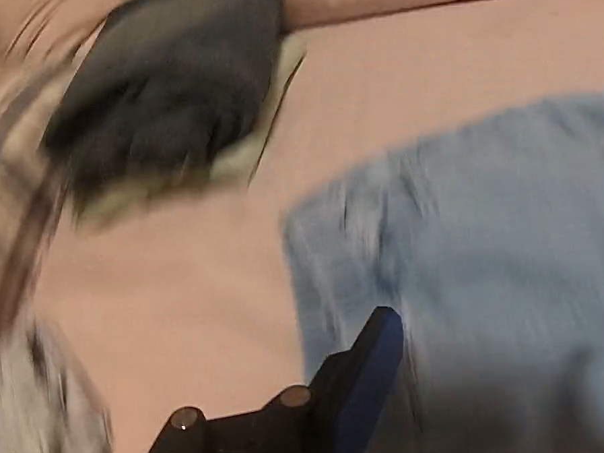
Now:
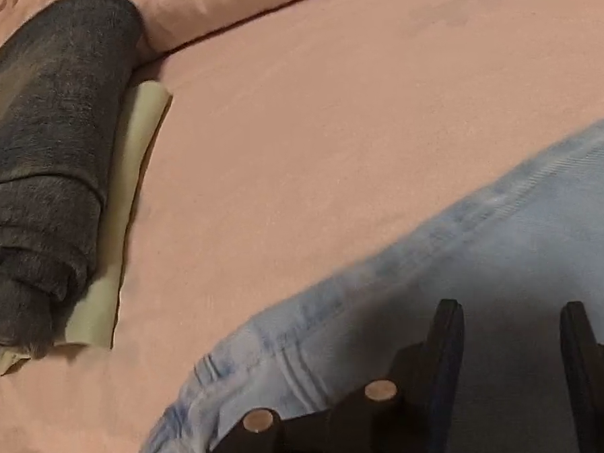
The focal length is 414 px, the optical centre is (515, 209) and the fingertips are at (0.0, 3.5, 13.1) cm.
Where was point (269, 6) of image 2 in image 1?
[377, 11]
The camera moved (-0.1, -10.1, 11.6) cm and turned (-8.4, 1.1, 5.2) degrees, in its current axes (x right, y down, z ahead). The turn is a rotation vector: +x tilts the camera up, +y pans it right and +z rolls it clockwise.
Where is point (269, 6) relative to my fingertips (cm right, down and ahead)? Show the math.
Match in image 1: (377, 11)
Lens distortion: too large to triangulate
Depth by eye ~ 20.8 cm
Right of the camera ~ -15.9 cm
Down from the camera ~ -13.1 cm
From the fingertips = (right, down, depth) - fingertips = (-15.9, -13.1, 20.8) - (0.0, 3.5, 13.1) = (-15.9, -16.6, 7.7) cm
Between the fingers? no
